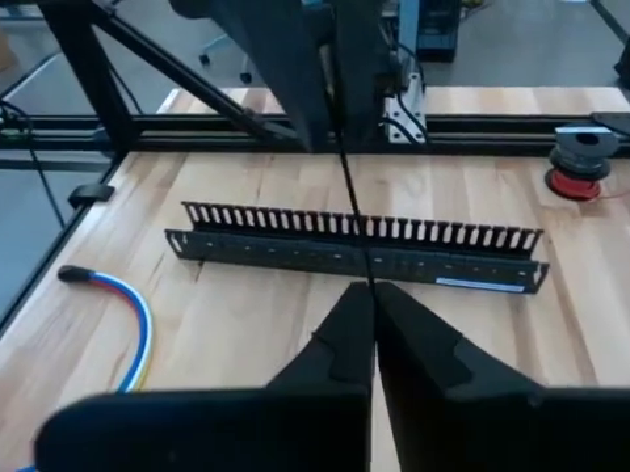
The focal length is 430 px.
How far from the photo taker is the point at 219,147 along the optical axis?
2.076 ft

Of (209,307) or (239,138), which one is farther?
(239,138)

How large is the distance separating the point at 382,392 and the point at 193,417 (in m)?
0.363

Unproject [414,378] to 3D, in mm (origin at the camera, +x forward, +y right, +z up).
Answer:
(70, 17, -24)

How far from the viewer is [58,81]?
276.9 cm

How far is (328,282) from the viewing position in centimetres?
45.8

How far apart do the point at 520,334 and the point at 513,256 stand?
8.6 centimetres

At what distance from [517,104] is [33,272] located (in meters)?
0.705

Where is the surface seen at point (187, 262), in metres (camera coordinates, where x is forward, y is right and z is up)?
(0.495, -0.146, -0.031)

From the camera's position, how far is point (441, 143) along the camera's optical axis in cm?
57.4

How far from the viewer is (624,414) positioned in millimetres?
34

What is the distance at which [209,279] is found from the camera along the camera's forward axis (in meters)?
0.475

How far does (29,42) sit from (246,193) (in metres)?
3.446

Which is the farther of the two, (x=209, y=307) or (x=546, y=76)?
(x=546, y=76)

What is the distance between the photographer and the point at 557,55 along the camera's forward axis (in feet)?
8.123

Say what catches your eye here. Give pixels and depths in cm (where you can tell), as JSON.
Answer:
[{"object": "red spool", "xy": [572, 186], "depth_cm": 50.2}, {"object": "blue wire", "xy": [143, 332]}, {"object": "strip", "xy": [335, 255], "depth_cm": 44.7}]

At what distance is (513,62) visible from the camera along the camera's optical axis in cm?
246.4

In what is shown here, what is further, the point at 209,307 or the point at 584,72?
the point at 584,72
